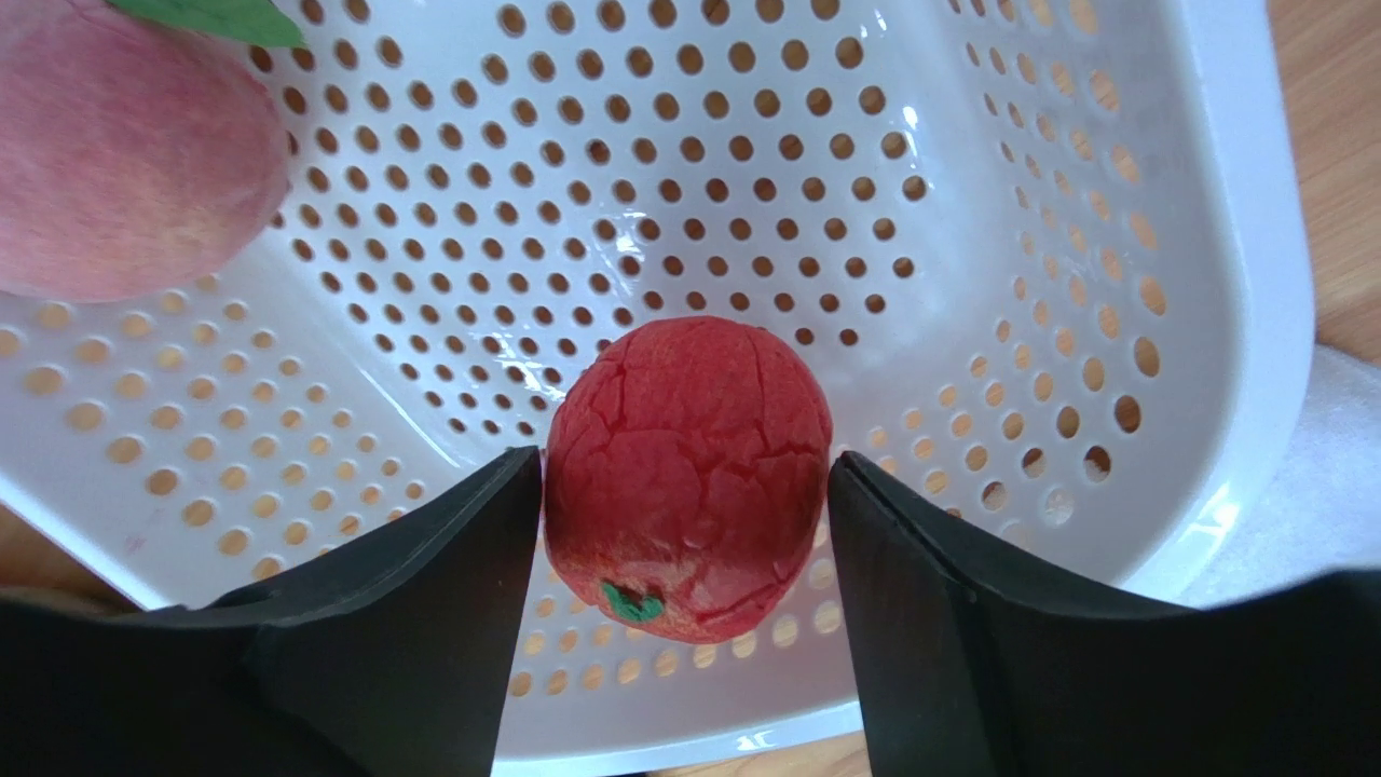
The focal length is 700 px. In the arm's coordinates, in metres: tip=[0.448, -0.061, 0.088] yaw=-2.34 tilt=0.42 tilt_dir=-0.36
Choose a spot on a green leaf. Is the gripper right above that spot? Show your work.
Green leaf: pixel (271, 30)
Where the gripper would land: (678, 466)
Gap right in the image ~ -0.105 m
Gap up in the image ~ 0.083 m
Image right, in the arm's axes = (cos(yaw), sin(yaw)) = (cos(-2.34), sin(-2.34)) = (-0.696, -0.718)
Image up, in the arm's axes = (-sin(yaw), cos(yaw)) = (0.718, -0.696)
Move = gap right * image right + gap up * image up = -0.105 * (-0.696, -0.718) + 0.083 * (0.718, -0.696) = (0.133, 0.018) m
Target = tip + move = (0.448, -0.061) + (0.133, 0.018) = (0.581, -0.043) m
Distance to move = sqrt(0.133**2 + 0.018**2) = 0.134 m
Lined up (within 0.02 m)? 0.134 >= 0.02, so no
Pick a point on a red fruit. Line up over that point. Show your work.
Red fruit: pixel (693, 430)
Where the gripper would land: (678, 466)
Gap right in the image ~ 0.006 m
Gap up in the image ~ 0.020 m
Image right, in the arm's axes = (cos(yaw), sin(yaw)) = (cos(-2.34), sin(-2.34)) = (-0.696, -0.718)
Image up, in the arm's axes = (-sin(yaw), cos(yaw)) = (0.718, -0.696)
Move = gap right * image right + gap up * image up = 0.006 * (-0.696, -0.718) + 0.020 * (0.718, -0.696) = (0.010, -0.018) m
Target = tip + move = (0.448, -0.061) + (0.010, -0.018) = (0.458, -0.079) m
Distance to move = sqrt(0.010**2 + (-0.018)**2) = 0.021 m
Lined up before the move (within 0.02 m)? 0.021 >= 0.02, so no
